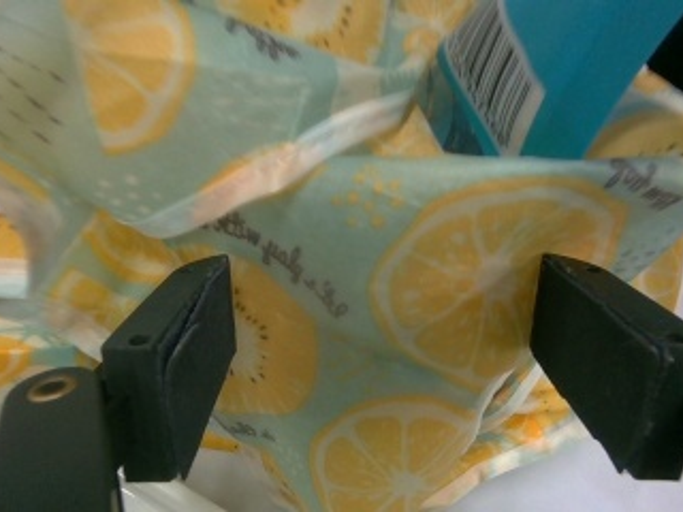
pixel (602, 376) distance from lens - 7.4 centimetres.
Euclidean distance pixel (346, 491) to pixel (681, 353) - 9.0 centimetres.
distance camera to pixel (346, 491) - 12.3 centimetres.
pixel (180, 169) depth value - 8.8 centimetres.
